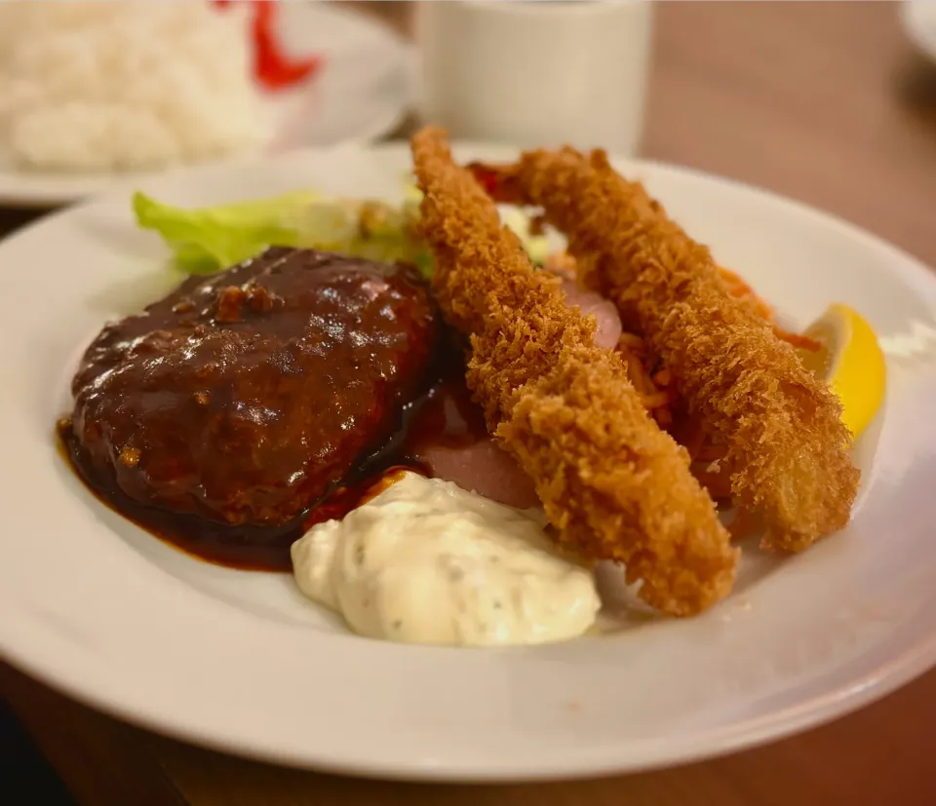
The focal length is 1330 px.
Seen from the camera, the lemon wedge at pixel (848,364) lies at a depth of 388 mm.
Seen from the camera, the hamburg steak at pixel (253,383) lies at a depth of 369 mm.
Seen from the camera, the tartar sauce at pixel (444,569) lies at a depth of 332 mm.
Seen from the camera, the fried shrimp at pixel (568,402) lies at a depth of 343 mm.
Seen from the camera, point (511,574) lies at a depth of 333 mm.
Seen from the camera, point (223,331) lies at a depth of 386 mm.
